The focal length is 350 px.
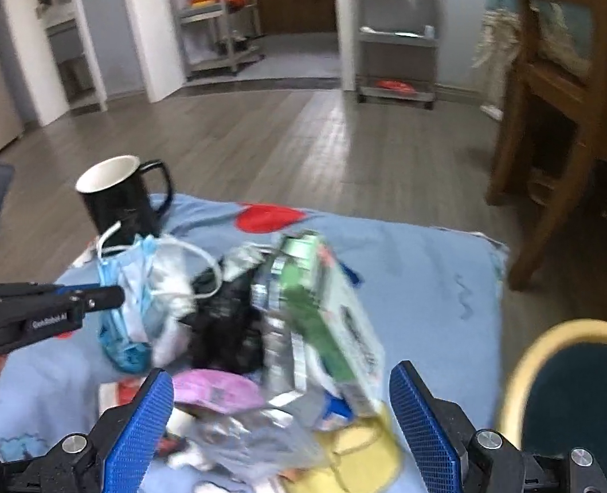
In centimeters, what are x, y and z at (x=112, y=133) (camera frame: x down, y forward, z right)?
(-59.6, 153.9, -95.0)

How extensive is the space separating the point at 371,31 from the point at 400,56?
205 millimetres

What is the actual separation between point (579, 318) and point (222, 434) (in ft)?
2.41

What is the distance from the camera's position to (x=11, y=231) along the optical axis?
3.174ft

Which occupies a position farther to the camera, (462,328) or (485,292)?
(485,292)

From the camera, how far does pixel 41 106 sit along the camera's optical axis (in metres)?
1.99

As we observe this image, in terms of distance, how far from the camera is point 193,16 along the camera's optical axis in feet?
6.02

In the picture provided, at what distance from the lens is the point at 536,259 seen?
0.57 m

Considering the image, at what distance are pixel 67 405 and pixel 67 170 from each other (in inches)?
54.98

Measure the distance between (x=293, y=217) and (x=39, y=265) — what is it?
32.16 inches

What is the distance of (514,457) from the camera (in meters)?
0.06

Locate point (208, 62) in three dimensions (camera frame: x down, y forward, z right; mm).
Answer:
(-1257, 2088, -611)

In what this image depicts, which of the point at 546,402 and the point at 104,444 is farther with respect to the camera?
the point at 546,402

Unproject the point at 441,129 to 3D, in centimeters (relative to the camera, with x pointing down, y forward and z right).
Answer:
(-45.2, 121.8, 52.3)

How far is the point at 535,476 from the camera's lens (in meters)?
0.06

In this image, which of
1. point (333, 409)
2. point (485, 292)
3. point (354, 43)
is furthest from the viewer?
point (354, 43)

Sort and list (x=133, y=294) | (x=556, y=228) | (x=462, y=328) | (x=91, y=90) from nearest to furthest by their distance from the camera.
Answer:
(x=133, y=294)
(x=462, y=328)
(x=556, y=228)
(x=91, y=90)

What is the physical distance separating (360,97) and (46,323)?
1.54 m

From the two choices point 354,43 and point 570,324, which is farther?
point 354,43

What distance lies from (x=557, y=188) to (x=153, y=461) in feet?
2.23

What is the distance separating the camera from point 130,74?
1.78m

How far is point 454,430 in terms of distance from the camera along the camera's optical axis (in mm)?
75

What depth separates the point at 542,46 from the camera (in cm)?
54.6
